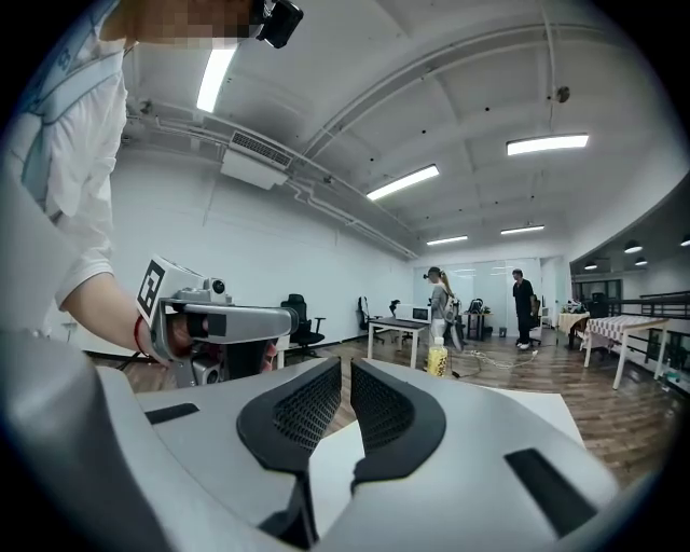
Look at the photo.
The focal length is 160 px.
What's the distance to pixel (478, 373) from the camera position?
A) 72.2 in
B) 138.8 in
A
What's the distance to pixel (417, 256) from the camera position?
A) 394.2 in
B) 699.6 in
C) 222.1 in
C
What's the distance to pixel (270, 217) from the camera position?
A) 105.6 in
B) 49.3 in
A
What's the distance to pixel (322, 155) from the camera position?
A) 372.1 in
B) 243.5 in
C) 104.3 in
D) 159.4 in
C
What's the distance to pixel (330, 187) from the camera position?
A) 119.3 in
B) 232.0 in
A
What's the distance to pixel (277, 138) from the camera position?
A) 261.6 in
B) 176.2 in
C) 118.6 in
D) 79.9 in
D
